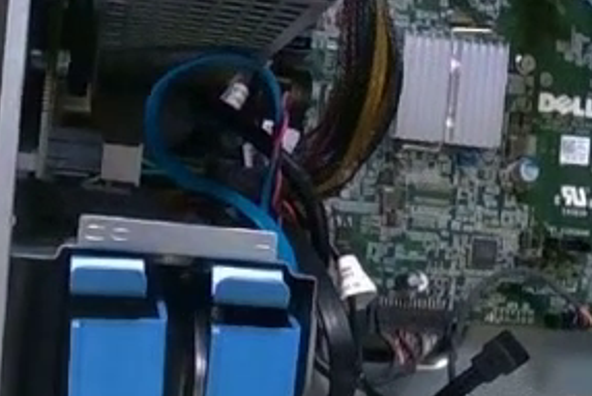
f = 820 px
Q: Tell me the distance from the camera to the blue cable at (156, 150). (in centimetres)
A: 24.0 centimeters
